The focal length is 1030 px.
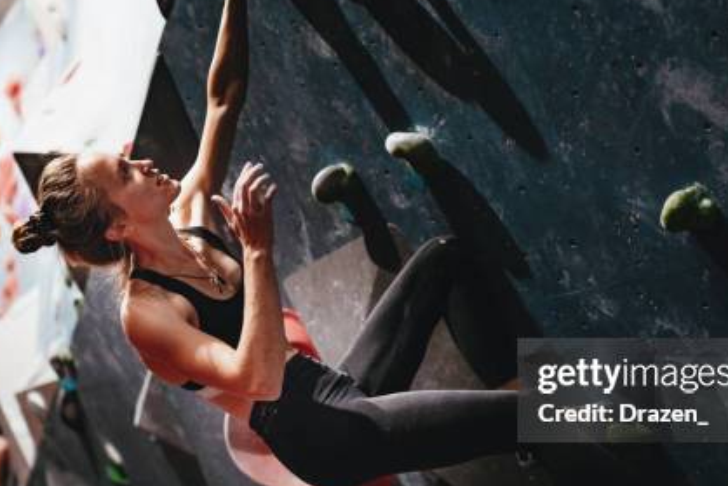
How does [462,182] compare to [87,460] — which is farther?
[87,460]

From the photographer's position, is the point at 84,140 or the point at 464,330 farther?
the point at 84,140

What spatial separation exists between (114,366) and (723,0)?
6.19 ft

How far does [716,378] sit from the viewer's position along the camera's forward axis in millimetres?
1670

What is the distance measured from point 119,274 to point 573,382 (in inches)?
37.0

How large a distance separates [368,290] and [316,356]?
215 mm

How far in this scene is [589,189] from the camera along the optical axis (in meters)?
1.74

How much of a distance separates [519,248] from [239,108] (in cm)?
73

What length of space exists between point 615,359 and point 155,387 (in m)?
1.30

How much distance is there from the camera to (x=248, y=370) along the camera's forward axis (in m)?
1.92

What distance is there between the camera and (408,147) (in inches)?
75.4

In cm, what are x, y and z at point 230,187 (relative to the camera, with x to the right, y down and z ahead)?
(-29, -12, 229)

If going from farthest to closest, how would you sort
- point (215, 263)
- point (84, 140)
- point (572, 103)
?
point (84, 140)
point (215, 263)
point (572, 103)

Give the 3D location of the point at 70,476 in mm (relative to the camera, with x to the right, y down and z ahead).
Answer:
(-918, 732, 3272)

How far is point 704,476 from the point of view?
1711mm

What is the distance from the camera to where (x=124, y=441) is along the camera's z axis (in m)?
2.91

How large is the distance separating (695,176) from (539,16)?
0.38m

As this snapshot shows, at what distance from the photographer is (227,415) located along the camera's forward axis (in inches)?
95.2

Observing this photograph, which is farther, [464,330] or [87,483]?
[87,483]

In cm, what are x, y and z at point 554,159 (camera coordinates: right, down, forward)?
(33, -14, 176)

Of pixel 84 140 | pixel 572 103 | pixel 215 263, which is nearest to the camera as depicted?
pixel 572 103

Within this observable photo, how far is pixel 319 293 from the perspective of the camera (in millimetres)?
2221

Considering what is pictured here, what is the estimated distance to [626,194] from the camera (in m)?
1.69
